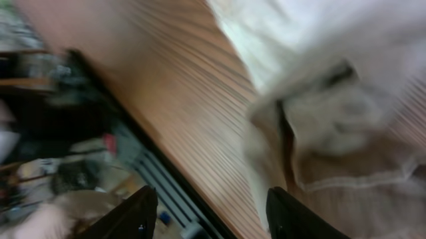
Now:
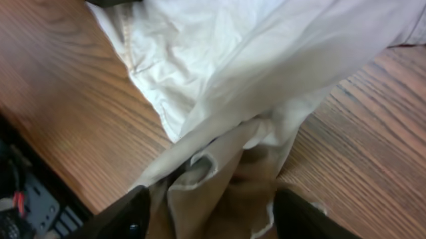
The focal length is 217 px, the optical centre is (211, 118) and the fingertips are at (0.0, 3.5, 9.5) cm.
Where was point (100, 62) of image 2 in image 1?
[188, 13]
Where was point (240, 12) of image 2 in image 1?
out of view
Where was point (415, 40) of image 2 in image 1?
out of view
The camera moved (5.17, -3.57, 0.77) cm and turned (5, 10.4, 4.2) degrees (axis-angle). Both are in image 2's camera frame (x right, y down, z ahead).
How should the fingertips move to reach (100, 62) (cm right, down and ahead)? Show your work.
Match in image 1: (188, 13)
Lens distortion: small
Corrected for the turn = (188, 13) rotated by (-5, -10.4, -4.2) degrees = (142, 35)
Parallax in x = 142 − 100 = 42 px
Pixels from centre = 142 − 211 = -69 px
Depth = (focal length × move right − pixels from centre × move ahead) / parallax = (217 × 5.17 − (-69) × 0.77) / 42 = (1121.89 − (-53.13)) / 42 = 1175.02 / 42 = 28.0 cm
Right of the camera ≈ -14.4 cm
Down from the camera ≈ -7.4 cm
From the fingertips = (right, down, depth) − fingertips = (-14.4, -7.4, 28.0) − (0.0, 3.5, 9.5) = (-14.4, -10.9, 18.5) cm
Between the fingers? no
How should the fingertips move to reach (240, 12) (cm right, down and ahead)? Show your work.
Match in image 1: out of view, so can't triangulate
Estimated depth ≈ 19.9 cm
Right of the camera ≈ 2.7 cm
Down from the camera ≈ -9.9 cm
From the fingertips = (right, down, depth) − fingertips = (2.7, -9.9, 19.9) − (0.0, 3.5, 9.5) = (2.7, -13.4, 10.4) cm
Between the fingers? no
